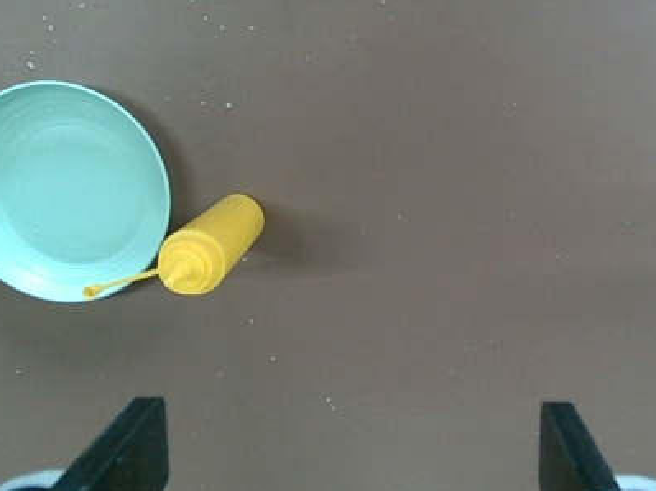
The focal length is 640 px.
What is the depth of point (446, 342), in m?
0.602
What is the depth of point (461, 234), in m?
0.583
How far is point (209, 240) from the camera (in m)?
0.444
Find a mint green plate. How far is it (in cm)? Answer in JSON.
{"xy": [60, 194], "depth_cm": 57.7}
